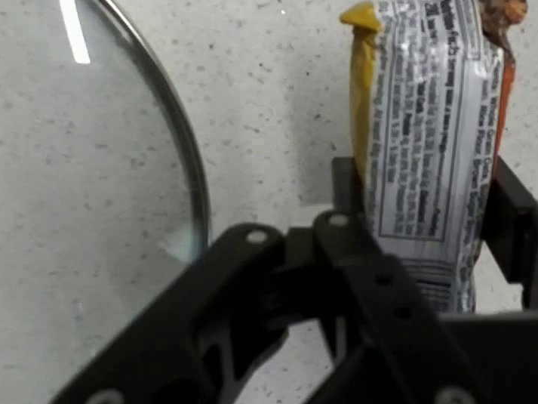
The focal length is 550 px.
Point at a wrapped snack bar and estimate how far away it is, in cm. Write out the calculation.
Location: (433, 101)
Endpoints: (353, 154), (499, 141)
Size in pixels = sqrt((499 - 353)^2 + (154 - 141)^2) = 147 px
Physical size: about 3.9 cm
Distance = focal length * physical size / size in pixels = 550 * 3.9 / 147 = 14.6 cm
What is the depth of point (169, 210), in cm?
24.4
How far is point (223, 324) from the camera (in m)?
0.104
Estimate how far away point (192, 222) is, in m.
0.246
